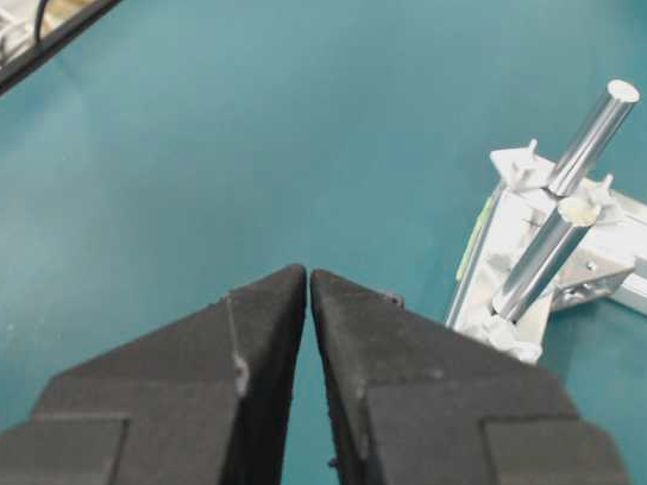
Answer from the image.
camera to pixel (63, 460) distance pls
a. 7 centimeters
b. 15 centimeters
Answer: a.
Pick the farther one: pixel (501, 133) or pixel (502, 460).
a. pixel (501, 133)
b. pixel (502, 460)
Answer: a.
In terms of distance to the camera, which is greater: pixel (566, 443) or pixel (176, 245)?
a. pixel (176, 245)
b. pixel (566, 443)
Answer: a.
How far back from the lens is pixel (195, 422)?
a. 5 centimeters
b. 8 centimeters
Answer: b.
Pixel (502, 460) from pixel (501, 133), distance?
a. 32 centimeters
b. 17 centimeters
c. 59 centimeters
Answer: a.
